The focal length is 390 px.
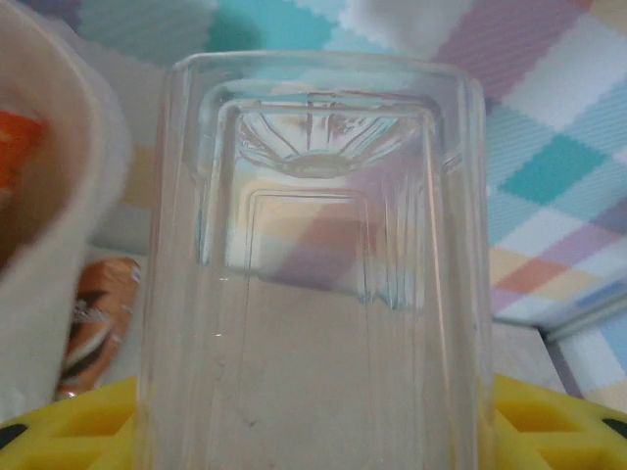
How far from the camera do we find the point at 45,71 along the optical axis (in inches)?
8.04

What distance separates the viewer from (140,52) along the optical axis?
0.299 m

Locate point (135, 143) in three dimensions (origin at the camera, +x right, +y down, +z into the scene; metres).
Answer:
(-0.164, -0.088, 0.363)

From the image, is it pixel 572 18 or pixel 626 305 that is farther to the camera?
pixel 626 305

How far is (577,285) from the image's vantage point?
659 mm

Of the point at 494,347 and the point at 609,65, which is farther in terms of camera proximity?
the point at 494,347

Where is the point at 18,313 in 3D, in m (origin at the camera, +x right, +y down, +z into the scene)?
(-0.103, 0.028, 0.135)

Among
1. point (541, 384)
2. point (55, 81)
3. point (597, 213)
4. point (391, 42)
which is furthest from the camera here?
point (541, 384)

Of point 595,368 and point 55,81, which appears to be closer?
point 55,81

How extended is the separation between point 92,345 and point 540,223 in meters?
0.547

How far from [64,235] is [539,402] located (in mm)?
158

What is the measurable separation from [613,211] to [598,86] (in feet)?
0.751

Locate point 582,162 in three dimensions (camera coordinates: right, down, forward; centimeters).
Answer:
(30.8, -8.3, 42.7)

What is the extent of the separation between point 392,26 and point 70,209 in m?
0.265

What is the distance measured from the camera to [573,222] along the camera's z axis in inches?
20.32

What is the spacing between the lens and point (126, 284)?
39.2 cm

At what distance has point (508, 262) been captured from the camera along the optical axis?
0.582 metres

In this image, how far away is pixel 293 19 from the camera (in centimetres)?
28.8

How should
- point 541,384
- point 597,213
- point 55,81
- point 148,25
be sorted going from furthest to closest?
point 541,384 > point 597,213 > point 148,25 > point 55,81

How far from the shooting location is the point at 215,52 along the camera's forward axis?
303 millimetres

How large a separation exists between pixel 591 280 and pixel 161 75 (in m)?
0.719

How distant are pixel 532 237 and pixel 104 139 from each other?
0.544 m

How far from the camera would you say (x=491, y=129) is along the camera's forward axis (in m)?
0.382
